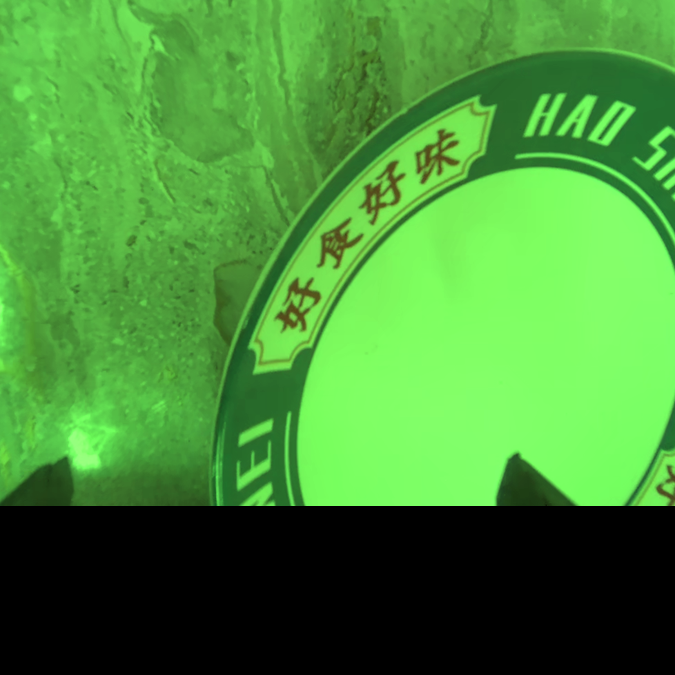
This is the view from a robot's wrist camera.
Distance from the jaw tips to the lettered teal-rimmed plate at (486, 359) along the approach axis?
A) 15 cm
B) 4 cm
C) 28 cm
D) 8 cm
B)
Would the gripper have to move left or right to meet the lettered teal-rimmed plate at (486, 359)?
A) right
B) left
A)
